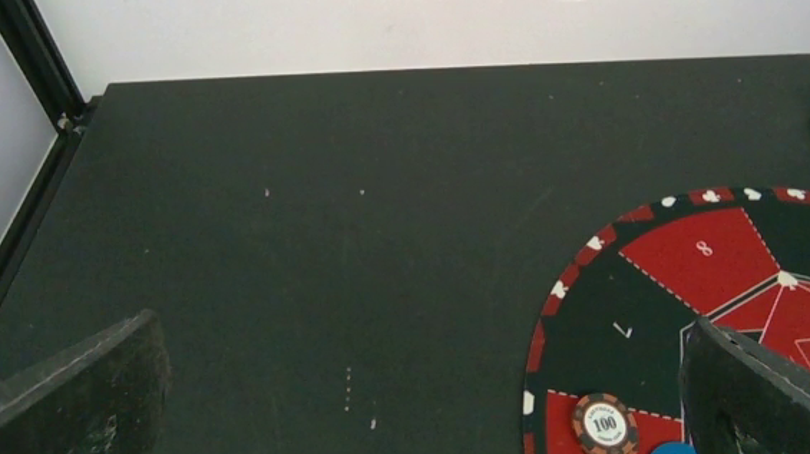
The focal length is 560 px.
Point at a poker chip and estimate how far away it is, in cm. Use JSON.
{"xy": [604, 426], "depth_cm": 35.2}
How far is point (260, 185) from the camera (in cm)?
50.6
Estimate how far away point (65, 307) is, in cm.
41.5
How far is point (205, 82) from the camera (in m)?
0.62
